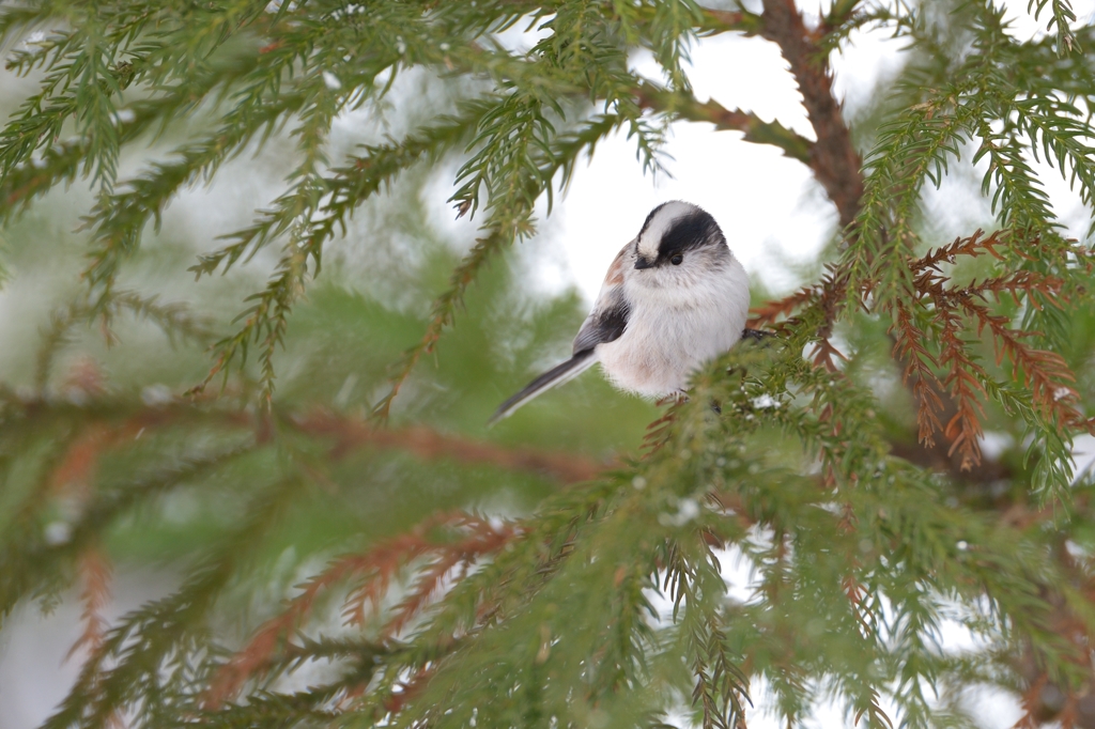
What is the distance between the camera and the small bird at (658,310)? 30.3cm.
